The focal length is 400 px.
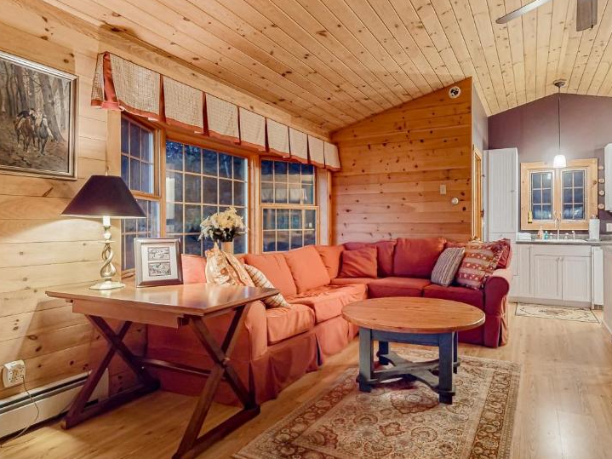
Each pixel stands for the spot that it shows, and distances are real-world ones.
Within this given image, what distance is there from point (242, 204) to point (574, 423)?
11.3 ft

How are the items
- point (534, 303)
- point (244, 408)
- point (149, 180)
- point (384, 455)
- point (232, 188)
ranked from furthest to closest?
1. point (534, 303)
2. point (232, 188)
3. point (149, 180)
4. point (244, 408)
5. point (384, 455)

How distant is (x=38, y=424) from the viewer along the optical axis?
7.89 ft

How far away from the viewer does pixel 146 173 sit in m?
3.36

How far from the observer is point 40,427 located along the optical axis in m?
2.40

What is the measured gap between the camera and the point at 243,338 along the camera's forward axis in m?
2.53

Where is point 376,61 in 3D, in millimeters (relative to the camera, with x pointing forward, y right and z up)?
(3836, 695, 1628)

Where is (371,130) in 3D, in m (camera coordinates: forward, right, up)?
(5.36, 0.90, 1.34)

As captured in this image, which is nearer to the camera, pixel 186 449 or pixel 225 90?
pixel 186 449

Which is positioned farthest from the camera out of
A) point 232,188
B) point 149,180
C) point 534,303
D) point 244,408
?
point 534,303

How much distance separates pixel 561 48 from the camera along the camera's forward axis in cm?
403

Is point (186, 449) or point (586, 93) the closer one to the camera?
point (186, 449)

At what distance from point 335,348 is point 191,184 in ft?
6.48

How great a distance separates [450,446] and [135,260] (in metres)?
2.06

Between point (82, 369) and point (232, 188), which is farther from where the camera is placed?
point (232, 188)

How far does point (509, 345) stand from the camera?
356 centimetres

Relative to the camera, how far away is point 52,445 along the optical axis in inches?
85.9

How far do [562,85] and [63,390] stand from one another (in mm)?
6270

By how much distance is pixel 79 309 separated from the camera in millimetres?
2299

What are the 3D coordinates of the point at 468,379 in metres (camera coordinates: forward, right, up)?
(2.79, 1.17, -1.08)

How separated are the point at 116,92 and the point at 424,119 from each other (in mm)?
3618

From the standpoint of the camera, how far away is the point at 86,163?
2.66 metres

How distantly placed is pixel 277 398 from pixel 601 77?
17.3ft
